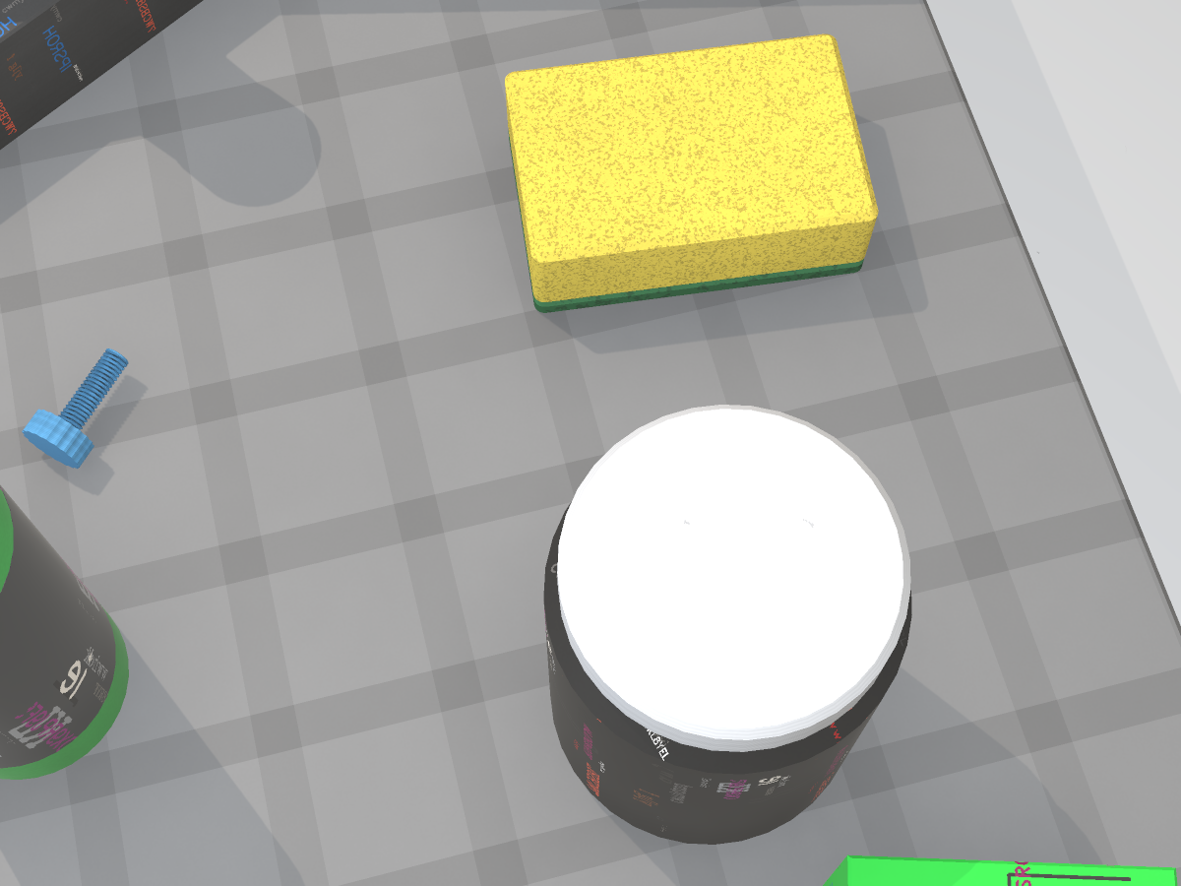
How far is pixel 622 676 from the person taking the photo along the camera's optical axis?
1.215 feet

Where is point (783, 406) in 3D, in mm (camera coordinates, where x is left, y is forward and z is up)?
(-58, 520, 11)

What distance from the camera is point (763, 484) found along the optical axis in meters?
0.39

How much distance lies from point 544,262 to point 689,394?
61 mm

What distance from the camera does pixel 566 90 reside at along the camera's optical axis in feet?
1.71

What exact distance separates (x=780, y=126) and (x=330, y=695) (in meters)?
0.21

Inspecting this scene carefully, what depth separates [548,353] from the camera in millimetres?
527

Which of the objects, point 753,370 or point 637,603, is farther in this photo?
point 753,370

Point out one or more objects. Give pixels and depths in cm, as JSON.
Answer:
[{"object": "sponge", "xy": [688, 172], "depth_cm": 51.1}]

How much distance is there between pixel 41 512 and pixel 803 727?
9.88 inches

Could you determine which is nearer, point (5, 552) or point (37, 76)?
point (5, 552)

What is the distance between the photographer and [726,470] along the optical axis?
0.39m

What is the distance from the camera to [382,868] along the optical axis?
466 millimetres

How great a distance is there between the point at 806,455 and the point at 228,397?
205mm

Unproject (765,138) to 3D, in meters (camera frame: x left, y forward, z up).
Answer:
(-0.052, 0.516, 0.091)

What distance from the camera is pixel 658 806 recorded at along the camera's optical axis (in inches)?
16.89

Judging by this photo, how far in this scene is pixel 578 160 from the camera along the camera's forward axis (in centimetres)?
51.3

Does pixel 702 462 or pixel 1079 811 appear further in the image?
pixel 1079 811
